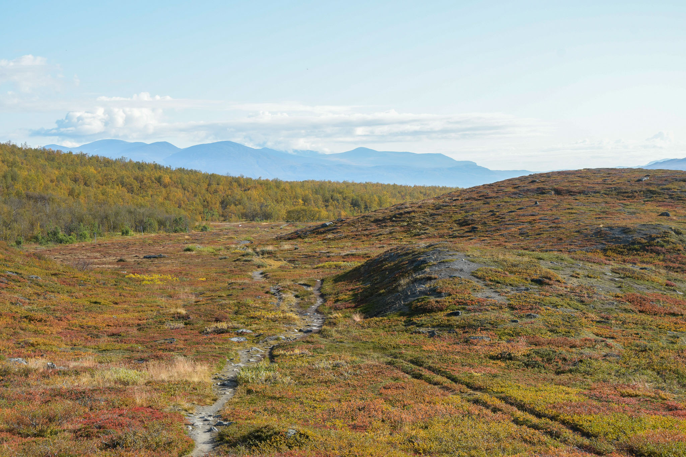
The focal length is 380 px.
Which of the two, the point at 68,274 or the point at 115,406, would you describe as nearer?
the point at 115,406

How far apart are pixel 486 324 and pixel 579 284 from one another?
13847 mm

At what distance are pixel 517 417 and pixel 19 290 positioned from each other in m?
37.5

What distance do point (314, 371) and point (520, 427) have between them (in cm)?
921

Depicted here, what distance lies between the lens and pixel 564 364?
17203mm

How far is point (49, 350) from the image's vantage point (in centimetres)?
1905

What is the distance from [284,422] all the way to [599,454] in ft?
28.3

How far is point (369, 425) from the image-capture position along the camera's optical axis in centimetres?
1177

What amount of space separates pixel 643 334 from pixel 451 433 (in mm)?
16432

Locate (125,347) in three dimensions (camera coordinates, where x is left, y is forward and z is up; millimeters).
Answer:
(12233, 21500, -6716)

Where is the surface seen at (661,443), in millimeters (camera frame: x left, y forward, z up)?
(-8055, 9648, -5443)

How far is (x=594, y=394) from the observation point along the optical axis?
13.6 meters

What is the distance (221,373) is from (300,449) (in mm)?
9439

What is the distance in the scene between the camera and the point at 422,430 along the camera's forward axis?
1124cm

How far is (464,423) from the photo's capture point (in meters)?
11.6

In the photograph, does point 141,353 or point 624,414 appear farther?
point 141,353

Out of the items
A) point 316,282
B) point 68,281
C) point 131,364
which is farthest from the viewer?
point 316,282

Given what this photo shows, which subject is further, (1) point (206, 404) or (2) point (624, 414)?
(1) point (206, 404)

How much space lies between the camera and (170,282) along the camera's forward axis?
51.8 m

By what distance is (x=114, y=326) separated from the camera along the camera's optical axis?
1064 inches

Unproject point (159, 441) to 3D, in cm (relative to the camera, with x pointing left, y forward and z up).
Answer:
(476, 992, -555)

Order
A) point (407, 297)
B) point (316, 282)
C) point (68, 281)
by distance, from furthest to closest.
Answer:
point (316, 282)
point (68, 281)
point (407, 297)

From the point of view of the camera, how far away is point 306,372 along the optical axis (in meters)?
17.7
